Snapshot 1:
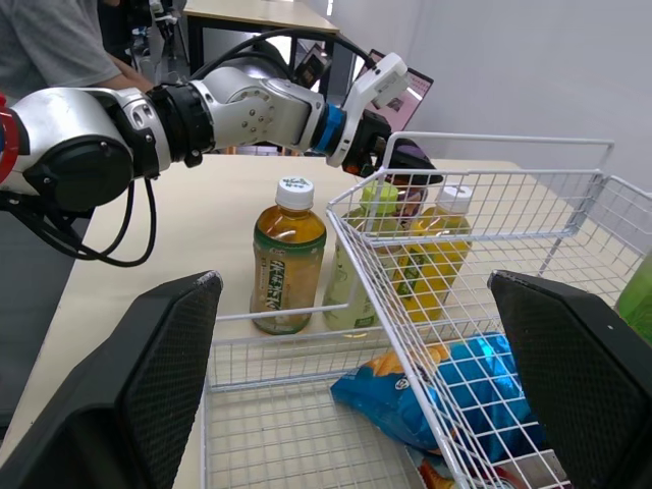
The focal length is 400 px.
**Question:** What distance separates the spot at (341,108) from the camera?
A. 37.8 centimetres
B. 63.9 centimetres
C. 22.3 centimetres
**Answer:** A

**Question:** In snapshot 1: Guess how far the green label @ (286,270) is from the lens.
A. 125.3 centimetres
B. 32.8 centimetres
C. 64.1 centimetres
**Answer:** B

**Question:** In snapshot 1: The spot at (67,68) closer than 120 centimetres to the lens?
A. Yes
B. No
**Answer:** A

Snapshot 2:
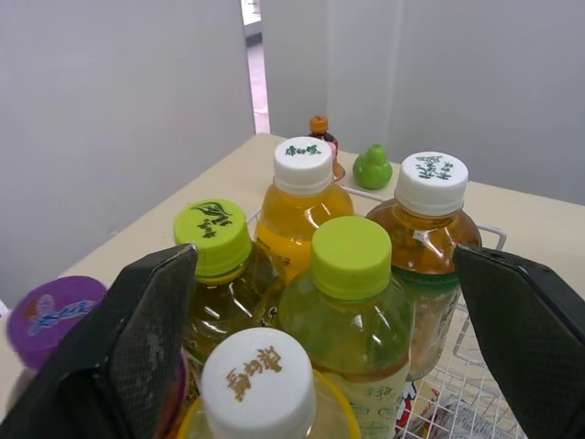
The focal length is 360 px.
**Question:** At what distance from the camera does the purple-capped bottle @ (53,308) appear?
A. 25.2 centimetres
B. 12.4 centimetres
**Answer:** B

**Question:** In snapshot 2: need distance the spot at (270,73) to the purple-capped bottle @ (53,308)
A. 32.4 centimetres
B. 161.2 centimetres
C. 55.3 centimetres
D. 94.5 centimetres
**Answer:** D

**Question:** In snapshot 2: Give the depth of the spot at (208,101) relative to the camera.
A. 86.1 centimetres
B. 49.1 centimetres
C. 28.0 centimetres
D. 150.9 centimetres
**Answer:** A

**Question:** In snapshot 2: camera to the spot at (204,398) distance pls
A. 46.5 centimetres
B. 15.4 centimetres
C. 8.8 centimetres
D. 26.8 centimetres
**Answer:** C

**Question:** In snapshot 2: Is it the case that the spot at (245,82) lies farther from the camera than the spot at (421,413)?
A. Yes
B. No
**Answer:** A

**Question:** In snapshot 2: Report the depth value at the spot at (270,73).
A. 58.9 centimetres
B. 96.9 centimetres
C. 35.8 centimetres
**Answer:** B

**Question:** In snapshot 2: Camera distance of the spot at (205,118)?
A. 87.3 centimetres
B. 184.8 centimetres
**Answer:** A

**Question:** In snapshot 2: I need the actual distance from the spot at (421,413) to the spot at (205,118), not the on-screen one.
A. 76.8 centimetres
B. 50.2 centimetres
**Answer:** A

